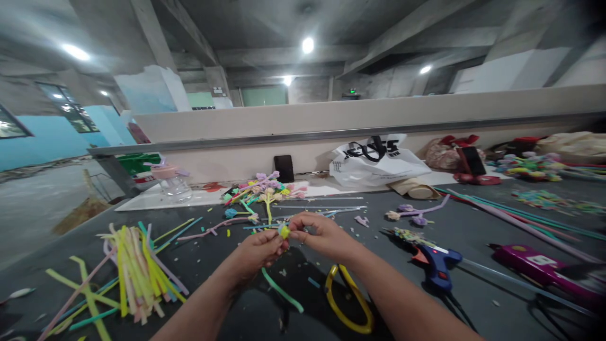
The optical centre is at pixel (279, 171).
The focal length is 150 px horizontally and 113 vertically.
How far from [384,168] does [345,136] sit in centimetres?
21.7

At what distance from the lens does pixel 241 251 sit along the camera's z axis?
22.7 centimetres

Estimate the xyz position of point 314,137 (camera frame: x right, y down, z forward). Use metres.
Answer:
(0.139, -0.180, 0.590)

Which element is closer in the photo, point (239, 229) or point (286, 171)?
point (239, 229)

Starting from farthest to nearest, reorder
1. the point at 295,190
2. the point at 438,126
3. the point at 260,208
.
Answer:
the point at 438,126, the point at 295,190, the point at 260,208

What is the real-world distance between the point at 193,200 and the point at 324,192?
0.522 metres

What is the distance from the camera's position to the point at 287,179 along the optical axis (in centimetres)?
68.9

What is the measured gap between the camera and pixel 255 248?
0.231 meters

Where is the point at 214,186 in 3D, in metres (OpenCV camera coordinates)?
(-0.316, 0.094, 0.706)

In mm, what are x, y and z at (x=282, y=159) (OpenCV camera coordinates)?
(10, -71, 668)

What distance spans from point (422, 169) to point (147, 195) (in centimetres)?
113.3

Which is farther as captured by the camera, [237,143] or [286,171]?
[286,171]

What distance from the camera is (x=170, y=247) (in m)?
0.368

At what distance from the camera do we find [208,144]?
556mm

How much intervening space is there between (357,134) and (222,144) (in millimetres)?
545

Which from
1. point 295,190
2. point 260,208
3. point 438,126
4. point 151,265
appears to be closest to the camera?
point 151,265

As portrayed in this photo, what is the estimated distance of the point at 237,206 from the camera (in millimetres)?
530

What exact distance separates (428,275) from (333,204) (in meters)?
0.267

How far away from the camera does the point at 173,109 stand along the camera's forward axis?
180.6 cm

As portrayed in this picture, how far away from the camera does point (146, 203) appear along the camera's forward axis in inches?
23.83

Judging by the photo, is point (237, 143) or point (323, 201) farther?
point (237, 143)

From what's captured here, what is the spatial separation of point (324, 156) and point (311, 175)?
140 millimetres

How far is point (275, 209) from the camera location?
49.0cm
